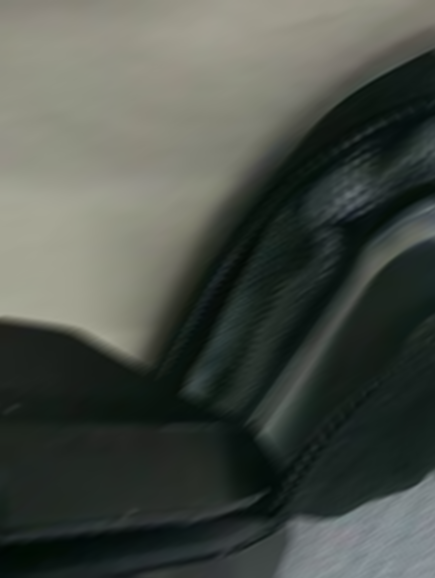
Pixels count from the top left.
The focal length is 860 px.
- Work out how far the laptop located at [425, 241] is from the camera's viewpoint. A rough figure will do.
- Looking through the camera, the laptop located at [425, 241] is about 4in away.
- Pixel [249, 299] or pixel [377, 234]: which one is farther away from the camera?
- Seen from the camera, of pixel [249, 299] and pixel [377, 234] the further one is pixel [249, 299].
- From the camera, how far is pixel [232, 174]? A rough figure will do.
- From the lens, pixel [232, 174] is about 4in away.
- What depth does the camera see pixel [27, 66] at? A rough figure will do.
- The camera depth at pixel [27, 66] is 4in.
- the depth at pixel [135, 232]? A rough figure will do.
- Pixel [135, 232] is at a depth of 5in.
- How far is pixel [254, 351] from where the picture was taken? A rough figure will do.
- From the viewpoint of this photo, pixel [254, 351] is 5in away.
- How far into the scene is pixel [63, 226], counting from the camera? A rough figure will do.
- In this image, the depth of pixel [63, 226] is roughly 5in.
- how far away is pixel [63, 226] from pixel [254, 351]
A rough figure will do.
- The Euclidean distance from pixel [254, 351] to pixel [63, 226] measures 1in.
